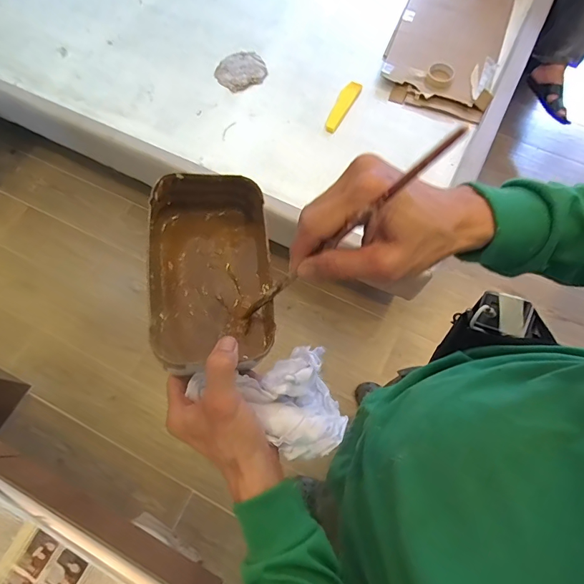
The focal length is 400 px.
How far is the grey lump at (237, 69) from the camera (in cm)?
141.5
